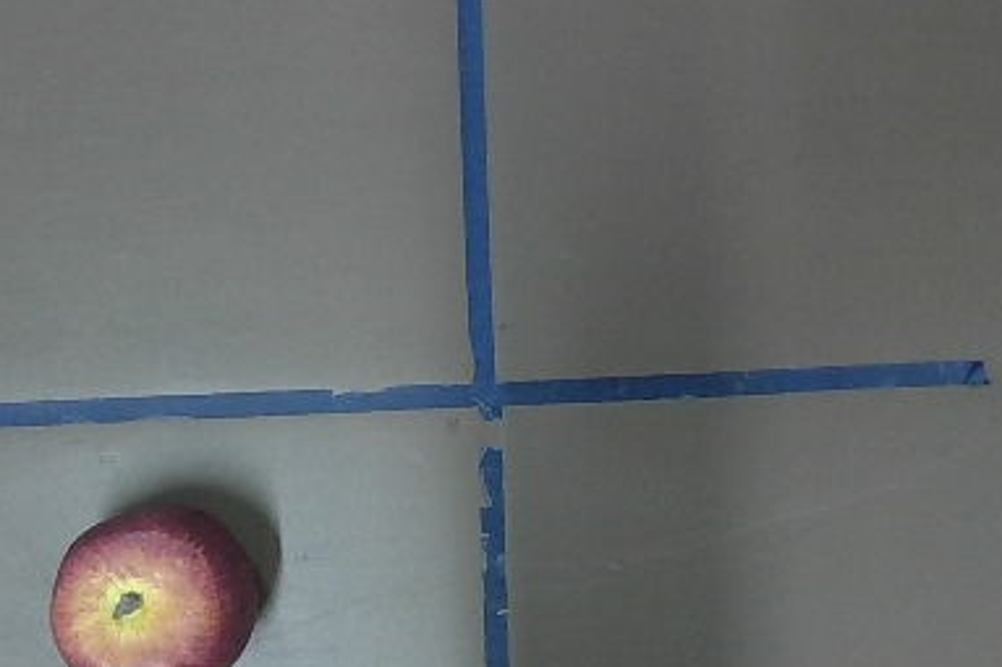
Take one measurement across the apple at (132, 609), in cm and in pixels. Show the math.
Actual span ~ 7.9 cm
Edge pixels: (53, 636), (254, 569)
Span in the image = sqrt((254 - 53)**2 + (636 - 569)**2) = 212 px
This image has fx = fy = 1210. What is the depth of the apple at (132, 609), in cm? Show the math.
Distance = focal length * actual span / span in the image = 1210 * 7.9 / 212 = 45.1 cm
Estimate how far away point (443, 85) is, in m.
0.48
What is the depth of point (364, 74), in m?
0.48
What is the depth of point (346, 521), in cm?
50.3
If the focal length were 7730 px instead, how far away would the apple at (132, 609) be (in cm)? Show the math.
Distance = focal length * actual span / span in the image = 7730 * 7.9 / 212 = 288.1 cm
